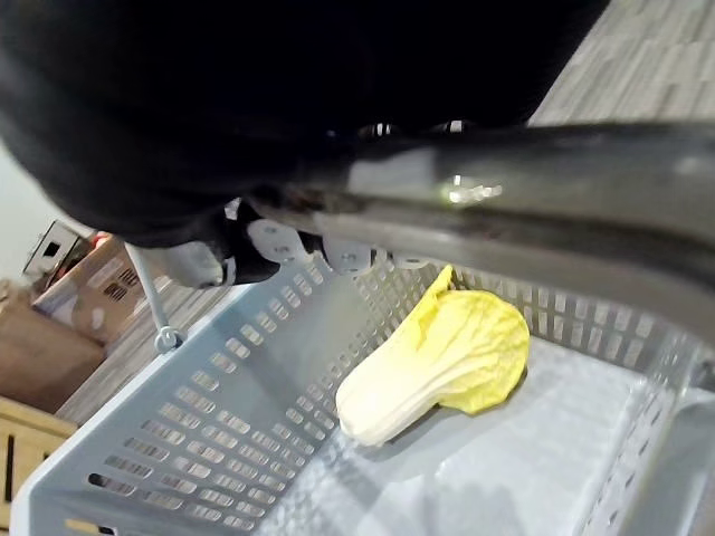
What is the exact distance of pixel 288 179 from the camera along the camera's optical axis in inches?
2.65

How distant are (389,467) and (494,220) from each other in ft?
0.949

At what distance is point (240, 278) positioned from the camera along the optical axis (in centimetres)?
10.0

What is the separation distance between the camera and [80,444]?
17.9cm

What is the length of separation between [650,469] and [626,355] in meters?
0.172

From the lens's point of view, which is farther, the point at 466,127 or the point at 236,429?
the point at 236,429

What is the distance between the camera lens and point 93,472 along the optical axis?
0.187 metres

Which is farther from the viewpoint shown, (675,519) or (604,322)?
(604,322)

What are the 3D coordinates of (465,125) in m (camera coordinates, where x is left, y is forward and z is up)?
(-0.022, 0.063, 0.029)

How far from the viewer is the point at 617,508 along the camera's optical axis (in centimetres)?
15.5

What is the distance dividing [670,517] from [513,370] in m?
0.169

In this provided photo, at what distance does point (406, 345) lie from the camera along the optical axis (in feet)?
0.966

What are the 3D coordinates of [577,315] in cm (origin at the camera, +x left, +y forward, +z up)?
(-17.5, 25.9, -2.6)

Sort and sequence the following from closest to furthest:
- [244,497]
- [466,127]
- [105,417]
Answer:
[466,127] < [105,417] < [244,497]

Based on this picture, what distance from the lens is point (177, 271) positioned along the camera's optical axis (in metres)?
0.089

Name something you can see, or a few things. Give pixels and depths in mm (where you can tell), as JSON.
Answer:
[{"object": "cardboard box", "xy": [91, 297]}, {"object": "metal handle", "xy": [582, 180], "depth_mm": 41}, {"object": "pale perforated basket", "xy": [201, 424], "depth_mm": 227}, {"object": "yellow cabbage", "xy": [436, 374], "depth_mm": 293}]

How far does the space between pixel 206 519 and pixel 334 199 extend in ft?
0.927

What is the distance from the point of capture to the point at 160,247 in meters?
0.080
